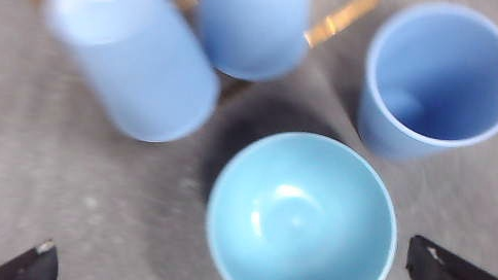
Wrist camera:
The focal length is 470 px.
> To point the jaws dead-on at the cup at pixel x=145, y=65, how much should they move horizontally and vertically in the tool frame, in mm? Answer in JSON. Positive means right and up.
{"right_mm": -51, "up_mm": 18}
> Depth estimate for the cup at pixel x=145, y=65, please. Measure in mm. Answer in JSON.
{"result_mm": 266}
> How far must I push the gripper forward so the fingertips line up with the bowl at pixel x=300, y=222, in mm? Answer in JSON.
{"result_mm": 198}
